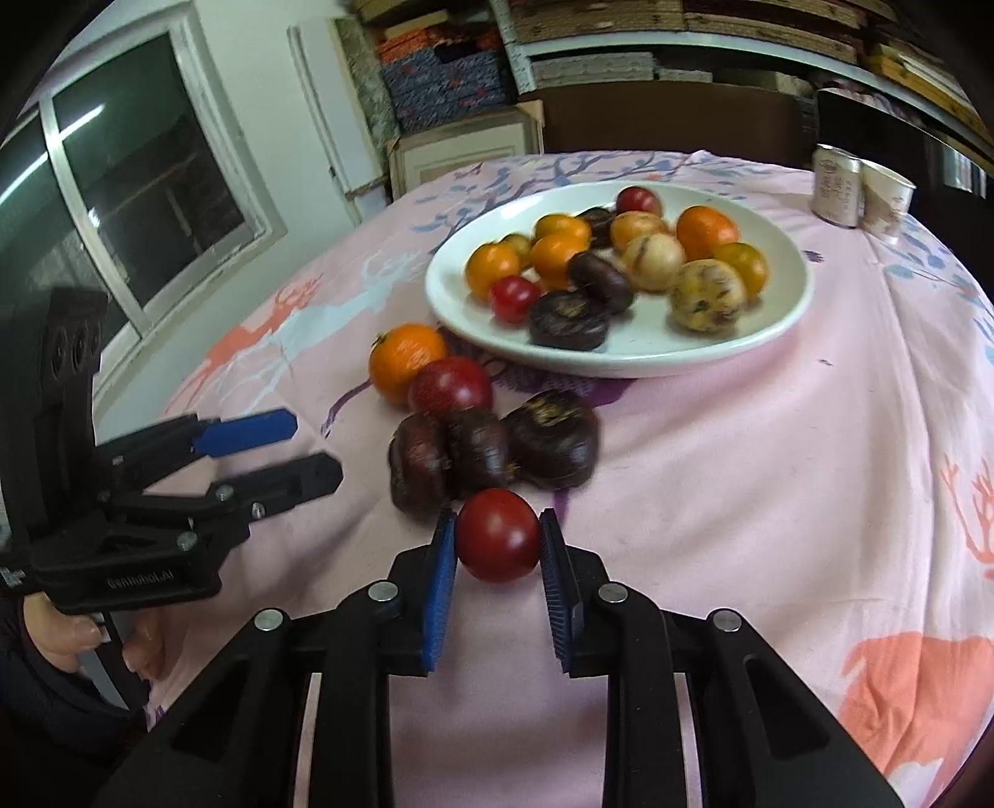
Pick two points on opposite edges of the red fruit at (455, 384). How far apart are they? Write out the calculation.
Real size: about 3.7 cm
Endpoints: (409, 391), (489, 379)
Size in the image = sqrt((489 - 409)^2 + (391 - 379)^2) = 81 px
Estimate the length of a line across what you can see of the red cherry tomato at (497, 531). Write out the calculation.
Real size: about 2.9 cm
Endpoints: (497, 488), (497, 583)
Size in the image = 583 - 488 = 95 px
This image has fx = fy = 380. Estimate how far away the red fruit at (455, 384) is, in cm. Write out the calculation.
Distance = focal length * real size / size in the image = 380 * 3.7 / 81 = 17.4 cm
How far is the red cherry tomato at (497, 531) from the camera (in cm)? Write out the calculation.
Distance = focal length * real size / size in the image = 380 * 2.9 / 95 = 11.6 cm
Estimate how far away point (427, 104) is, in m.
1.117
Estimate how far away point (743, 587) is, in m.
0.106
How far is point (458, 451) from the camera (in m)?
0.137
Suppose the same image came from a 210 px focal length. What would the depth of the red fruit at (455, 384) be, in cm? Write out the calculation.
Distance = focal length * real size / size in the image = 210 * 3.7 / 81 = 9.6 cm
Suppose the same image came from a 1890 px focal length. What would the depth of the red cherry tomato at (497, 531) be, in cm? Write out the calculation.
Distance = focal length * real size / size in the image = 1890 * 2.9 / 95 = 57.7 cm
